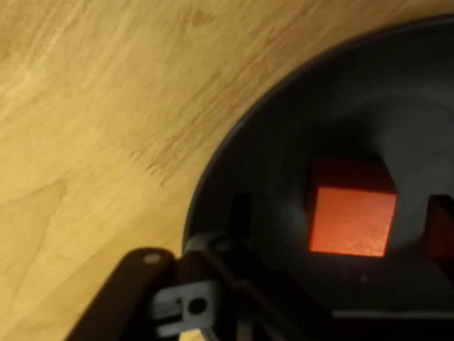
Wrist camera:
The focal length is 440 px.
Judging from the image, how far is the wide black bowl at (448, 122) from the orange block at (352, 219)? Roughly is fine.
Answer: 6 centimetres
